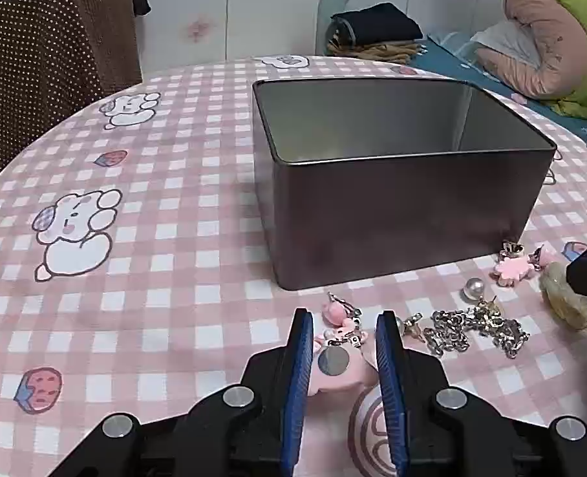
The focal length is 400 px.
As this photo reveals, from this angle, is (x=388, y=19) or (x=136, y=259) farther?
(x=388, y=19)

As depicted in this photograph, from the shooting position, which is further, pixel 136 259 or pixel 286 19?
pixel 286 19

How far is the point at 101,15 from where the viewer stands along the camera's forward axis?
70.1 centimetres

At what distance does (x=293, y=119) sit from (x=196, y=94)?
18.7 centimetres

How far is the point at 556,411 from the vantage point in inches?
5.10

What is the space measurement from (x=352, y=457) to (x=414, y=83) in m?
0.207

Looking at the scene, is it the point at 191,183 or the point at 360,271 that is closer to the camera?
the point at 360,271

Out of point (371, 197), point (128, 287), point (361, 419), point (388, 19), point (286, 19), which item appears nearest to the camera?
point (361, 419)

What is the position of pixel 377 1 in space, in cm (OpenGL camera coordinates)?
(32.5, 99.2, -142.4)

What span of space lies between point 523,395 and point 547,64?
139.7 cm

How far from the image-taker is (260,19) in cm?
136.9

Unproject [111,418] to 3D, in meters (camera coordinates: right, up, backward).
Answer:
(-0.039, -0.038, -0.072)

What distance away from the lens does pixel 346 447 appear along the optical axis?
12.9 cm

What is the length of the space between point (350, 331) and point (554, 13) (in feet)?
4.931

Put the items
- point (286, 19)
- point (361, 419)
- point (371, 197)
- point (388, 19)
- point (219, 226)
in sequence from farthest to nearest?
point (286, 19), point (388, 19), point (219, 226), point (371, 197), point (361, 419)

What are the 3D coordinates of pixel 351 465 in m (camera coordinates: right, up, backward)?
(0.018, -0.081, -0.123)

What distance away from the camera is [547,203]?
0.792 ft

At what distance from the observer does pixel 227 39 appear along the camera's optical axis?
4.547 ft

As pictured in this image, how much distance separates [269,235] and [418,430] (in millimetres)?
136

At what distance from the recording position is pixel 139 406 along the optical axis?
139mm

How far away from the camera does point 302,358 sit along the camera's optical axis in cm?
9.9

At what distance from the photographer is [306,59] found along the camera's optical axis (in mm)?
456

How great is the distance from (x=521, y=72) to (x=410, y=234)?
1403mm
